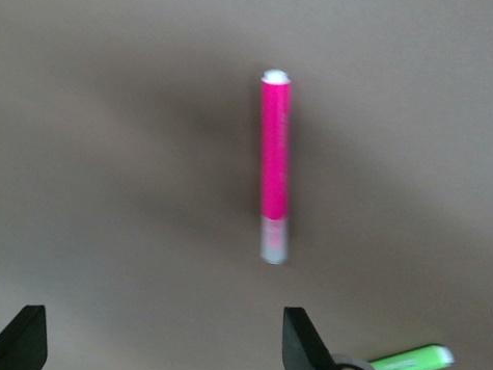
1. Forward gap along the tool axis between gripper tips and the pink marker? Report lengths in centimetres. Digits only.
9.7
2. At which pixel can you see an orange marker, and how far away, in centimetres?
Orange marker not visible.
